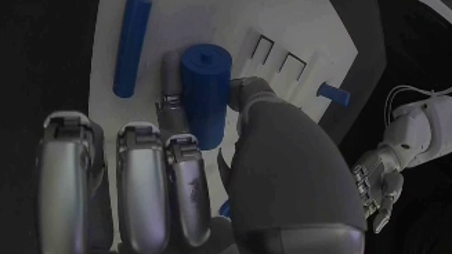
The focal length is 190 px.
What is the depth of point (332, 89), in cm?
24.0
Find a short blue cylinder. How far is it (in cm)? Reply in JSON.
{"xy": [205, 93], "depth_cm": 11.4}
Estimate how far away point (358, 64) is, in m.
0.331
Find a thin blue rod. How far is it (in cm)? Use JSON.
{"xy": [130, 42], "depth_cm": 9.6}
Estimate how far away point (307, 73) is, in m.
0.224
